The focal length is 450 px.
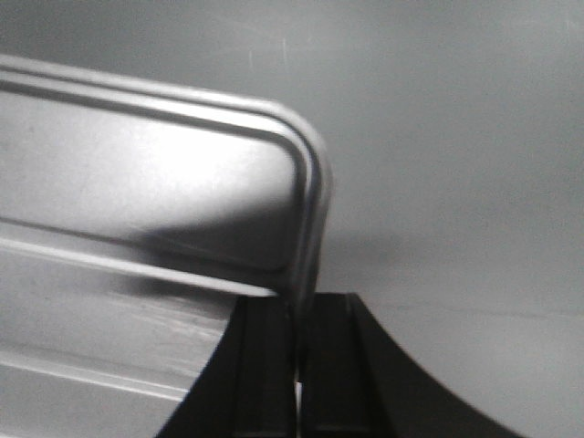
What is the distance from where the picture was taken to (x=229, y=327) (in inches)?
3.97

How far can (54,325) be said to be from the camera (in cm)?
14.6

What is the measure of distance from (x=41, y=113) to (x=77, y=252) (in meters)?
0.04

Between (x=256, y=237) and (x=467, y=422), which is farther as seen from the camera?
(x=256, y=237)

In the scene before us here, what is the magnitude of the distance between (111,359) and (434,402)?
116 mm

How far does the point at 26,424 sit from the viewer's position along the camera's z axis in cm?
16.9

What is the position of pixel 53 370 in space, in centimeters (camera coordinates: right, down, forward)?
(-8.0, 5.6, 15.4)

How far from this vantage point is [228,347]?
9.2 cm

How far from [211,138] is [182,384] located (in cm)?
8.6

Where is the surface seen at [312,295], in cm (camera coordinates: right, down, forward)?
(0.5, 2.3, 11.2)

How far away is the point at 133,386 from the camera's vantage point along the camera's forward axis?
156mm

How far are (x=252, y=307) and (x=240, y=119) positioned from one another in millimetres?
48

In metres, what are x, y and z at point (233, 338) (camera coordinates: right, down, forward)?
(-0.012, 0.028, 0.095)

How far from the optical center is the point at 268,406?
0.07 m

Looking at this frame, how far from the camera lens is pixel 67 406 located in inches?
6.38

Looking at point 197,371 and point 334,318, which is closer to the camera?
point 334,318

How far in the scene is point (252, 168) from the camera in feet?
0.40

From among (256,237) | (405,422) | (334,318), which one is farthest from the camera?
(256,237)

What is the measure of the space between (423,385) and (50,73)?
4.48 inches

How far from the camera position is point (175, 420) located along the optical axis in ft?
0.23

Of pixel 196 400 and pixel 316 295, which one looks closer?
pixel 196 400

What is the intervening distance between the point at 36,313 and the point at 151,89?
3.27 inches

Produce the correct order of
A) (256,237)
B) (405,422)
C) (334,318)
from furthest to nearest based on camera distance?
(256,237) → (334,318) → (405,422)
